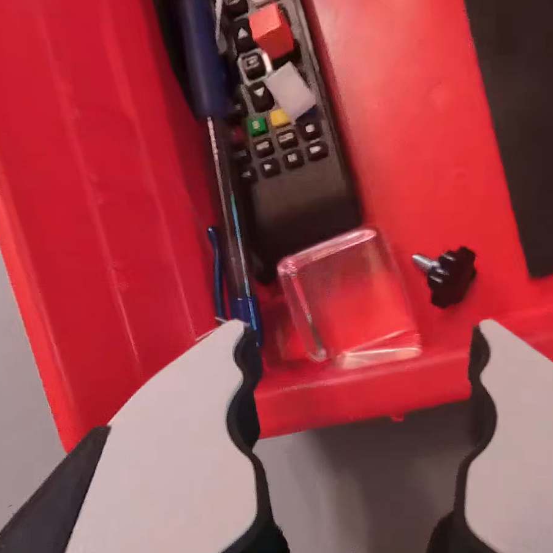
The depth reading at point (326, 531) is 19.8 centimetres.
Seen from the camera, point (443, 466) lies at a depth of 18.4 centimetres.
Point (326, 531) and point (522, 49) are 20.4 centimetres apart.
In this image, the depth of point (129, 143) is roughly 17.0 centimetres.
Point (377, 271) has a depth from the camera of 18.2 centimetres.
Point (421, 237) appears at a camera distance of 19.0 centimetres.
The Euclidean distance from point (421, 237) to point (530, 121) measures 5.6 centimetres.
